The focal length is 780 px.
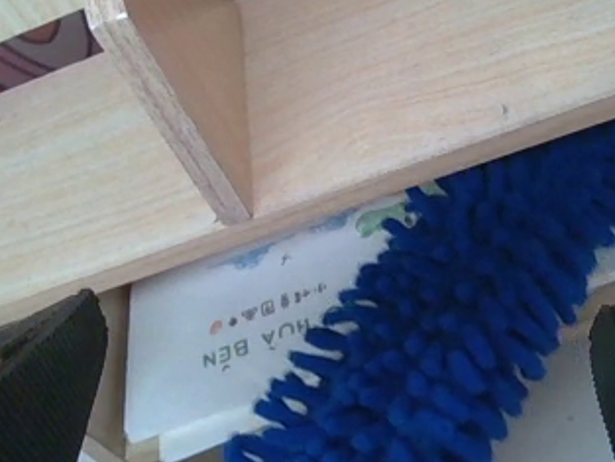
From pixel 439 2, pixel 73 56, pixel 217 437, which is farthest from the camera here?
pixel 73 56

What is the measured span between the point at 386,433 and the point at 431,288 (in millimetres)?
62

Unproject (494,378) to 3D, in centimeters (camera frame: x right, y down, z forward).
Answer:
(6.8, 5.4, 28.1)

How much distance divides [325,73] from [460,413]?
0.139 m

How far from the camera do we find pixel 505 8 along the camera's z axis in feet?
0.954

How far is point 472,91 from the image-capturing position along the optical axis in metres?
0.269

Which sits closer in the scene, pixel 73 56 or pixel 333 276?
pixel 333 276

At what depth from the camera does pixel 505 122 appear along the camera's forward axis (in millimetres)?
254

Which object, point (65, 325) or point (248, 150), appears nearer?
point (65, 325)

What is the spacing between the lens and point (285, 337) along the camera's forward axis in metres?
0.378

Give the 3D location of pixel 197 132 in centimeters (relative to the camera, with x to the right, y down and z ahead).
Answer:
(-3.3, -3.0, 24.1)

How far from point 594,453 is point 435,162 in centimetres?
24.9

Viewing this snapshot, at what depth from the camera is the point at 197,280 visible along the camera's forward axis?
0.423m

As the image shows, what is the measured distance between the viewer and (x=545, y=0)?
28.5 centimetres

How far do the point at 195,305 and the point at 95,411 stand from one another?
72 mm

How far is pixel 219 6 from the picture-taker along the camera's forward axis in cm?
31.9

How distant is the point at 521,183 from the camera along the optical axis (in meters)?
0.316

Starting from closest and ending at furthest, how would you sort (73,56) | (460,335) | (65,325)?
(65,325)
(460,335)
(73,56)

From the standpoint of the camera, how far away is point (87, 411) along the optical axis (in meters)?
0.145

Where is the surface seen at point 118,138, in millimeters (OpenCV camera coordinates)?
(-79, -39, 334)

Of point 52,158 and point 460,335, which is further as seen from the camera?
point 52,158

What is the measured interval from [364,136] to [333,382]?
0.302 ft

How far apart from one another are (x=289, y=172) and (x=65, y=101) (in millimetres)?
147
